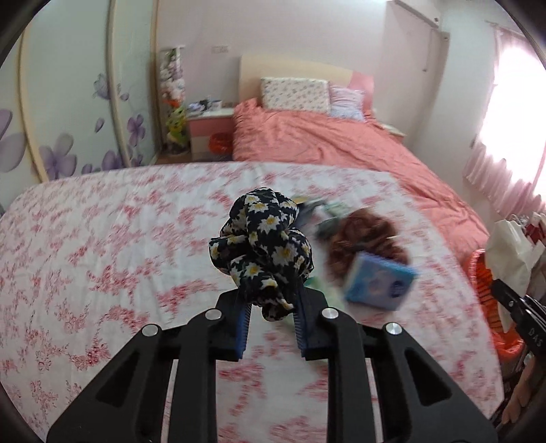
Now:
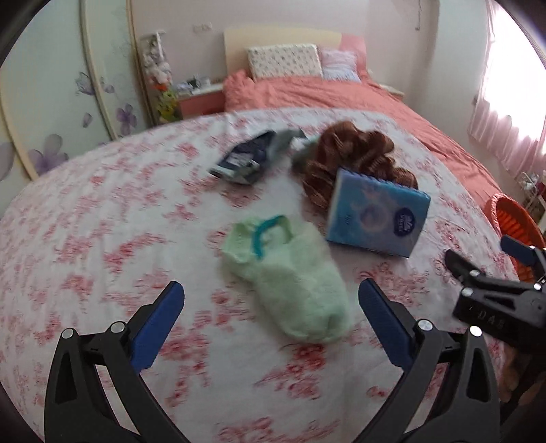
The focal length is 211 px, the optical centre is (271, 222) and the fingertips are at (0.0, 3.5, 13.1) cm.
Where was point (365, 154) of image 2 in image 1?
[376, 238]
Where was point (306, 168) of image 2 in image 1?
[331, 242]
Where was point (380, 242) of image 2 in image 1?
[379, 301]
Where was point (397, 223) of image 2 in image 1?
[391, 290]
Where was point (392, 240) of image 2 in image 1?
[387, 300]
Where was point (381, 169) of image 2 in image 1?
[385, 249]
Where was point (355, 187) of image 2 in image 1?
[367, 268]
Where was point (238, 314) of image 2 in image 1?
[284, 348]
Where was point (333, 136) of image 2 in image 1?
[355, 224]
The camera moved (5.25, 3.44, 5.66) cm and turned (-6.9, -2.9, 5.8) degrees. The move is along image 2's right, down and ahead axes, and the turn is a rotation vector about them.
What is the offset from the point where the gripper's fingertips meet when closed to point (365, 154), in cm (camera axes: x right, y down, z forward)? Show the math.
Match in image 1: (376, 238)
Lens distortion: too large to triangulate
Estimated depth ~ 15.0 cm
Right of the camera ~ 7.5 cm
Down from the camera ~ -5.4 cm
Offset = (right, down, depth) - fingertips = (7.5, -5.4, 15.0) - (0.0, 3.5, 13.1) = (7.5, -8.9, 1.9) cm
Between the fingers? no
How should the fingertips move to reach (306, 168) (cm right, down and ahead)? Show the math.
Match in image 1: (331, 242)
Lens distortion: small
With the camera's turn undone = (331, 242) rotated by (6.9, 2.9, -5.8) degrees = (343, 210)
Disparity in y = 210 - 168 = 42 px
Pixels from centre = 210 - 222 = -12 px
Depth = (focal length * move down - pixels from centre * move ahead) / disparity = (211 * 3.44 - (-12) * 5.66) / 42 = (725.84 - (-67.92)) / 42 = 793.76 / 42 = 18.9 cm
Right of the camera ~ 3.3 cm
Down from the camera ~ -5.0 cm
Offset = (right, down, depth) - fingertips = (3.3, -5.0, 18.9) - (0.0, 3.5, 13.1) = (3.3, -8.5, 5.8) cm
Between the fingers? no
